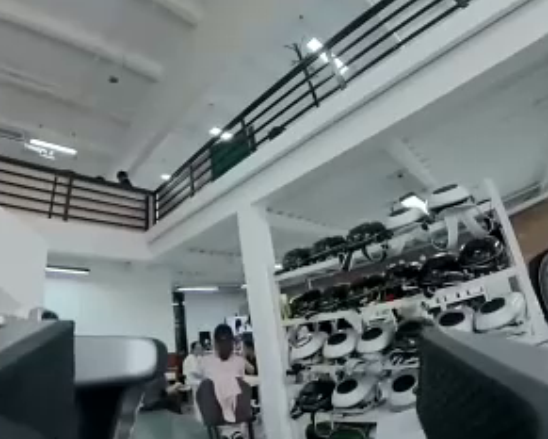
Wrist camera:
- Measure how far pixel (x=503, y=223) and pixel (x=381, y=138) are from each other.
a. 0.32 metres
b. 0.73 metres
c. 1.11 metres
d. 0.48 metres
- c
- Measure how far pixel (x=347, y=91) and pixel (x=83, y=21) are from each other.
a. 10.98 metres
b. 4.76 metres
c. 16.69 metres
d. 7.23 metres
- b
- Measure how far pixel (x=287, y=268) and pixel (x=260, y=178) are from each other.
a. 3.40 metres
b. 1.81 metres
c. 0.51 metres
d. 0.96 metres
- d
